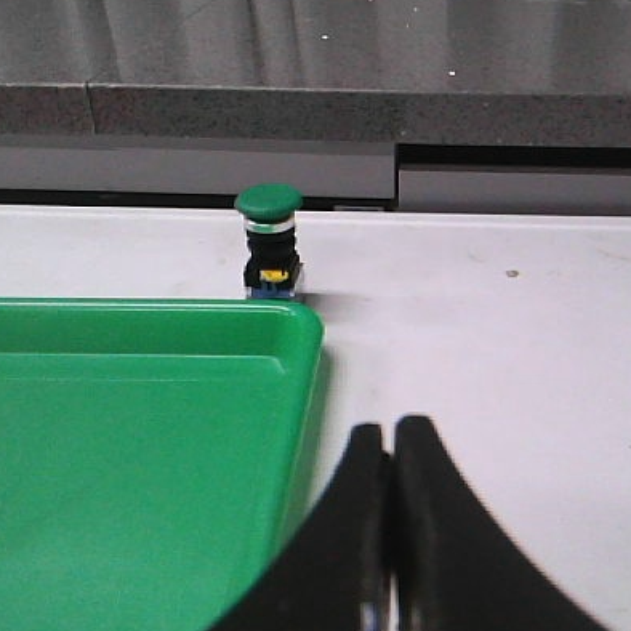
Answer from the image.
**Under 20 inches from my fingertips to the green tray located at (90, 458)? Reply YES or NO.**
YES

